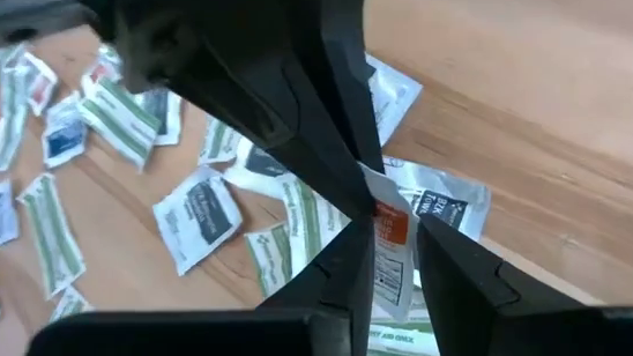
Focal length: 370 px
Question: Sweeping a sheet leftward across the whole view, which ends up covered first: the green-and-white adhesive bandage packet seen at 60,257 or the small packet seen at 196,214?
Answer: The small packet

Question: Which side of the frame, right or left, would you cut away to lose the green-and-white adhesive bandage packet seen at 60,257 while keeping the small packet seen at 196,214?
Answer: Left

